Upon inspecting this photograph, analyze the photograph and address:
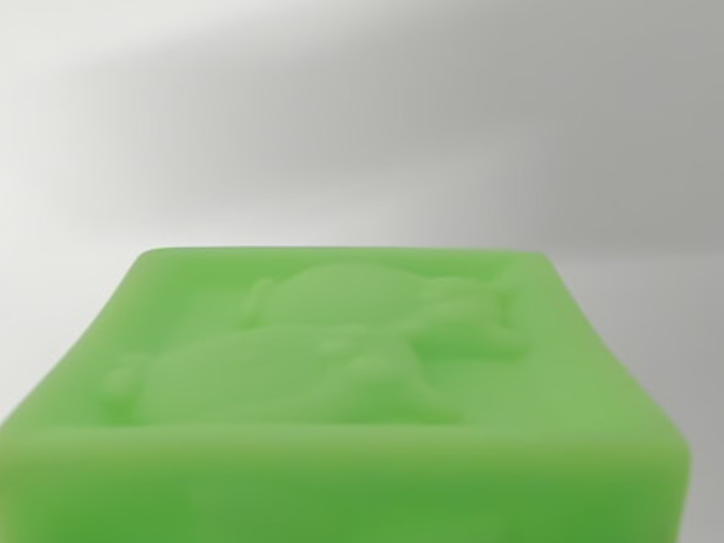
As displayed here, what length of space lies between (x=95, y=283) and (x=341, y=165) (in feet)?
0.234

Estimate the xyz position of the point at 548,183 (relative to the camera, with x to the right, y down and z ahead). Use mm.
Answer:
(47, -22, 211)

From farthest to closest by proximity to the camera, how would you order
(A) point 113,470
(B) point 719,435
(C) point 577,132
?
1. (B) point 719,435
2. (C) point 577,132
3. (A) point 113,470

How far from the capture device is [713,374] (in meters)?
0.225

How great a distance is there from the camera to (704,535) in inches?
9.38

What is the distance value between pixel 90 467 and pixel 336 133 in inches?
5.86

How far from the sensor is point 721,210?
212 millimetres

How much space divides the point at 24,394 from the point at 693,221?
181 millimetres

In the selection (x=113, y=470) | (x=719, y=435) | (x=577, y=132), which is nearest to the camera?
(x=113, y=470)

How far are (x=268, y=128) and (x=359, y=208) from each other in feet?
0.099

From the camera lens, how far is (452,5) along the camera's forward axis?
0.199m

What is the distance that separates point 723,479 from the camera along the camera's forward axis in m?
0.233

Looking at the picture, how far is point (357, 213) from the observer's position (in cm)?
21.3

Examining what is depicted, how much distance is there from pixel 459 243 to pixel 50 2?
4.53 inches

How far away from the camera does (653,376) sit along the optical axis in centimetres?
22.5

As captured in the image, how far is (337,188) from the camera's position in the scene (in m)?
0.211

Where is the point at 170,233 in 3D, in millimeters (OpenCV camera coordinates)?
(-49, -10, 215)

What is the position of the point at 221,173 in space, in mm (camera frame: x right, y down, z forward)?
(-35, -25, 211)

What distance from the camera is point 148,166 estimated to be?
0.210 metres

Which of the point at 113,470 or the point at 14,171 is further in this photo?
the point at 14,171

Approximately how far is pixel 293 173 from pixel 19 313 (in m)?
0.082

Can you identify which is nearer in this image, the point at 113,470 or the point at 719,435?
the point at 113,470

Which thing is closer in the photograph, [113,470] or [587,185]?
[113,470]
